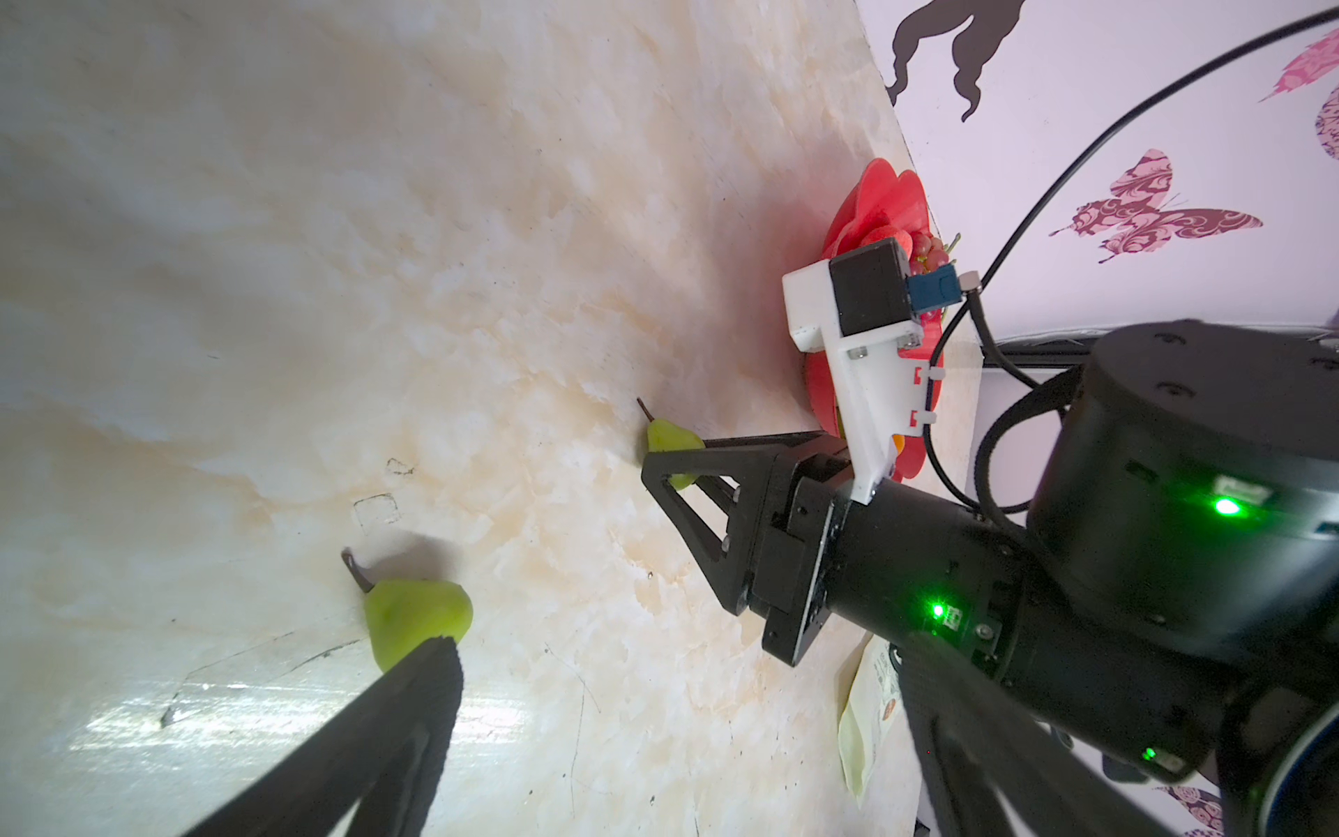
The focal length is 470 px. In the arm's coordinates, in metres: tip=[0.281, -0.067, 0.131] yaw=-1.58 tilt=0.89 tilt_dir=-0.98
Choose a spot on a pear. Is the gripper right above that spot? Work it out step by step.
Pear: pixel (415, 612)
Going straight down, the gripper lands at: (443, 537)
Error right in the picture ≈ -0.016 m
Error up in the picture ≈ -0.015 m
Picture right, in the arm's axes = (cos(yaw), sin(yaw)) = (cos(-1.58), sin(-1.58)) = (-0.009, -1.000)
Picture up, in the arm's axes = (-sin(yaw), cos(yaw)) = (1.000, -0.009)
Move = error right × picture right + error up × picture up = -0.016 × (-0.009, -1.000) + (-0.015) × (1.000, -0.009) = (-0.015, 0.016) m
New position = tip + move = (0.281, -0.067) + (-0.015, 0.016) = (0.266, -0.051) m
Distance to move = √((-0.015)² + 0.016²) = 0.022 m
Lined up (within 0.02 m)? 0.022 ≥ 0.02, so no
